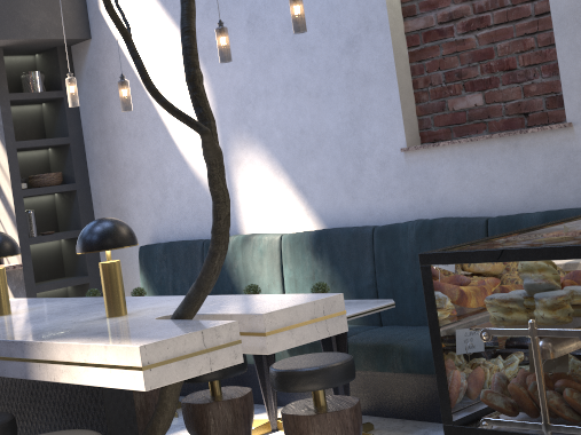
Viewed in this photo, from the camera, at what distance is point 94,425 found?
14.3ft

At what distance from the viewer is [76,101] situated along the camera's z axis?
24.7 ft

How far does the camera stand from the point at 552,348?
89.6 inches

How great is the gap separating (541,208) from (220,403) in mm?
2308

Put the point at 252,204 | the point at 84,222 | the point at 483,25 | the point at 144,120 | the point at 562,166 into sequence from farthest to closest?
the point at 84,222 → the point at 144,120 → the point at 252,204 → the point at 483,25 → the point at 562,166

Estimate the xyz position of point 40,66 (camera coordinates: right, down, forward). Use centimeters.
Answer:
(-233, -140, 931)

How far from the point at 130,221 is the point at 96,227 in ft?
15.5

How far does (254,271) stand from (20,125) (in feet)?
10.1

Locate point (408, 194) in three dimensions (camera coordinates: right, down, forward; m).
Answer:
(0.76, -0.15, 6.61)

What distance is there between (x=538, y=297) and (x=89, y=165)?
7.34m

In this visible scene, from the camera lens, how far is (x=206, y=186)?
805 cm

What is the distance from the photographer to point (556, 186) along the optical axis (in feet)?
19.2

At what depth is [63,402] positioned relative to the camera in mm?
4523

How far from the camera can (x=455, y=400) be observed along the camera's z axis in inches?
98.0

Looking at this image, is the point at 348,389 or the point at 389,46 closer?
the point at 348,389

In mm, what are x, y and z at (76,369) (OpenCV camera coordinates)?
(-764, 541, 3617)

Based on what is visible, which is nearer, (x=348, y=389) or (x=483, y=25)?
(x=348, y=389)

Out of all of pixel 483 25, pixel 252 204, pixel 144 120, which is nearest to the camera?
pixel 483 25

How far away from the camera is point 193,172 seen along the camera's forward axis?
815 centimetres

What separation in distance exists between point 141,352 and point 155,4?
17.7 feet

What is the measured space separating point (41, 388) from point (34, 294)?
4.26 m

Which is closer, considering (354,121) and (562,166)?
(562,166)

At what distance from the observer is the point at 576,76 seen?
5666 mm
